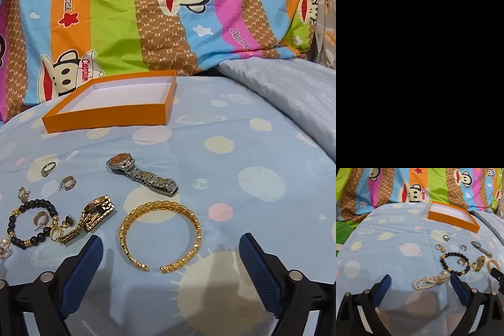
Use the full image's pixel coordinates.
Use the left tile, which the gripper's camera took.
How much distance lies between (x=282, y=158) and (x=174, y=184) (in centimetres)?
13.5

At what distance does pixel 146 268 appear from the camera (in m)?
0.114

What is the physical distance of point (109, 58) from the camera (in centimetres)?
48.7

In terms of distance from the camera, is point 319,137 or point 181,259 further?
point 319,137

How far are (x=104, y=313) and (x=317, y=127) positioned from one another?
323 mm

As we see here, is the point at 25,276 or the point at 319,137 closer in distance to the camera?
the point at 25,276

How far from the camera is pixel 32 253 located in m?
0.125

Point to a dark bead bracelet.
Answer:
(31,223)

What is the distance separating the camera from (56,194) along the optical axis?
17.6 cm

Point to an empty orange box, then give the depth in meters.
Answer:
[109, 116], 0.252 meters

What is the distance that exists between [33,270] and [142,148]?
0.172 m

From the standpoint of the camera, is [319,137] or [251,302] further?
[319,137]

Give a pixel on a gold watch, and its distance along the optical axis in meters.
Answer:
[92,218], 0.142 meters

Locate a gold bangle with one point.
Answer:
(160,236)

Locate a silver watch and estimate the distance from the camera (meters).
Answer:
(143, 176), 0.179 meters

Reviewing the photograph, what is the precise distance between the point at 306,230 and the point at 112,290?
0.163 meters

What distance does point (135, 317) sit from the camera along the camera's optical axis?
92mm

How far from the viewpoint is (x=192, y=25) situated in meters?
0.496

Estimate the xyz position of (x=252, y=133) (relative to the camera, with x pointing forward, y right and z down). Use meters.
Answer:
(0.233, 0.112, -0.047)

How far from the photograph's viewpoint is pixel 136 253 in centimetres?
12.7

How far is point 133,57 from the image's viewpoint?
49.8 centimetres

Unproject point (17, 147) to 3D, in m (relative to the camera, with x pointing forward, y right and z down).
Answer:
(0.268, -0.275, -0.046)
